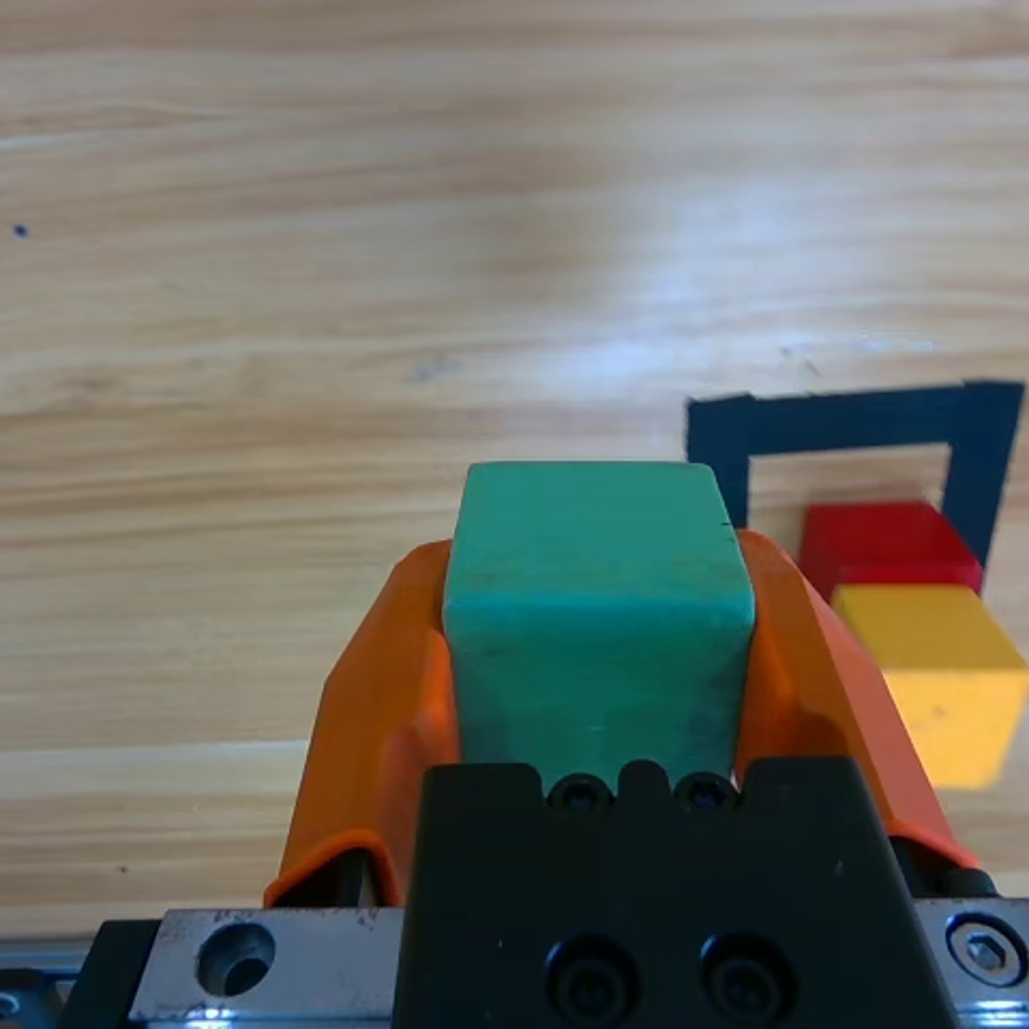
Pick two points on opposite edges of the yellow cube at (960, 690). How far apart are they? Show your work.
Real span ≈ 5.2 cm
Opposite edges: (903, 586), (1001, 762)
Span in the image = √((1001 − 903)² + (762 − 586)²) = 201 px
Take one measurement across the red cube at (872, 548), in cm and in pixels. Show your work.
Real span ≈ 4.8 cm
Opposite edges: (800, 553), (962, 544)
Span in the image = √((962 − 800)² + (553 − 544)²) = 162 px
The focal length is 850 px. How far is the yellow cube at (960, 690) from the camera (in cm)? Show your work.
Depth = focal length × real span ÷ span in the image = 850 × 5.2 ÷ 201 = 22.0 cm
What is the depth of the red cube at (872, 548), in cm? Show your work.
Depth = focal length × real span ÷ span in the image = 850 × 4.8 ÷ 162 = 25.2 cm
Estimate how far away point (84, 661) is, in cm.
31.0
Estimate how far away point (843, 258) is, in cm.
23.7
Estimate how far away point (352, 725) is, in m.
0.100
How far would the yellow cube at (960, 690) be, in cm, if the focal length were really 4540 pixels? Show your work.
Depth = focal length × real span ÷ span in the image = 4540 × 5.2 ÷ 201 = 117.5 cm
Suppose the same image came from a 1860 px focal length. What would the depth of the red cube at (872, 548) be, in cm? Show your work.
Depth = focal length × real span ÷ span in the image = 1860 × 4.8 ÷ 162 = 55.1 cm
